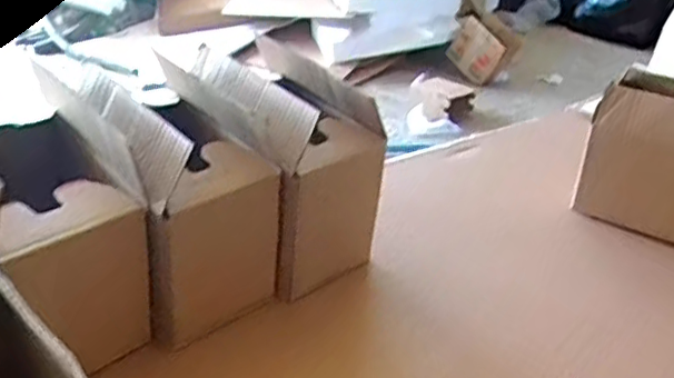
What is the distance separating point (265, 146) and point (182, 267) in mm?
144

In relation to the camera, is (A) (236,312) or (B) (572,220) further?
(B) (572,220)

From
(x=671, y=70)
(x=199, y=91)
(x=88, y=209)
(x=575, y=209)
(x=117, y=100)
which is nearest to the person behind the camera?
(x=88, y=209)

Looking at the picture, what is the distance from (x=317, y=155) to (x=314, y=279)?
5.32 inches

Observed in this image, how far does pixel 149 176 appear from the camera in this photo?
0.592 meters

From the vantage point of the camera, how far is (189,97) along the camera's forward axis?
73.7 cm

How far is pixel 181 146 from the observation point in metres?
0.581

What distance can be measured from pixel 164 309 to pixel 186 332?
0.142ft

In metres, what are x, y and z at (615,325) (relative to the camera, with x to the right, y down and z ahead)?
(0.436, 0.213, 1.081)

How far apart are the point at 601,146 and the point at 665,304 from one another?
26.2 centimetres

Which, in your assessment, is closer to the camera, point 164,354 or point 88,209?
point 88,209

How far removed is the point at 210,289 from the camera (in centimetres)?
69.0

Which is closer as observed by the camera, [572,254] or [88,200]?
[88,200]

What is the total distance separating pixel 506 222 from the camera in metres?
1.107

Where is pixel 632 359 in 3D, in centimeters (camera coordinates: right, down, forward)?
(47.1, 27.2, 110.0)

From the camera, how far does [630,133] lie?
87.4 cm

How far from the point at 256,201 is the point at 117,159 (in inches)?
5.46

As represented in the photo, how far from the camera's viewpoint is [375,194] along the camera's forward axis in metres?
0.768

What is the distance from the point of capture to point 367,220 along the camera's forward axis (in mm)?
776

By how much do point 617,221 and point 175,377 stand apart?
24.27 inches

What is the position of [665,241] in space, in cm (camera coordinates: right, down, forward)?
(43.1, 6.9, 90.4)

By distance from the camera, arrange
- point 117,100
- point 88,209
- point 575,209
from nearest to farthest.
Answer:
point 88,209
point 117,100
point 575,209

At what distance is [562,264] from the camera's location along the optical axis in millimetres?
1072
